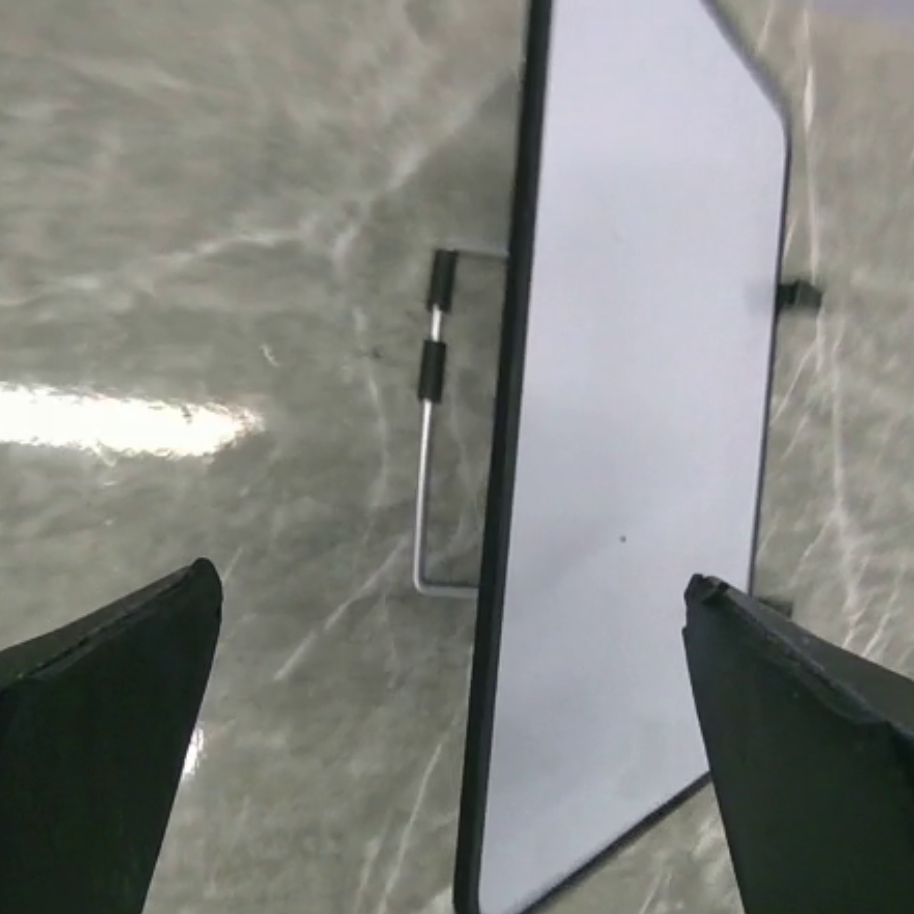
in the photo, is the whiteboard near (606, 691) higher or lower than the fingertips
Lower

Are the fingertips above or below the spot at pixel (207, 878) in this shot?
Above

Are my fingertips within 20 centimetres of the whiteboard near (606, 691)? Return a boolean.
True

